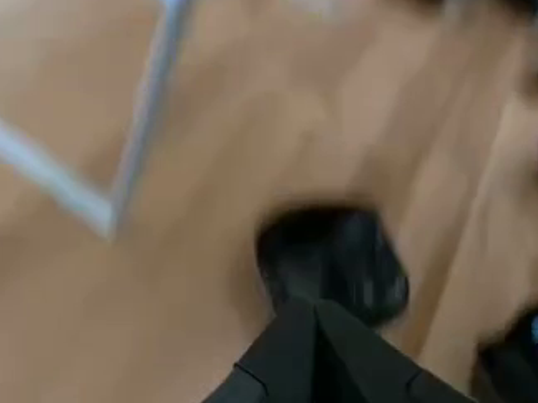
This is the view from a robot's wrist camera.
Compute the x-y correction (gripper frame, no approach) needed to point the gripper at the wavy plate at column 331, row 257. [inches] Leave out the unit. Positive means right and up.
0.9, -2.1
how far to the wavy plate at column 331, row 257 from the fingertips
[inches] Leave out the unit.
6.9
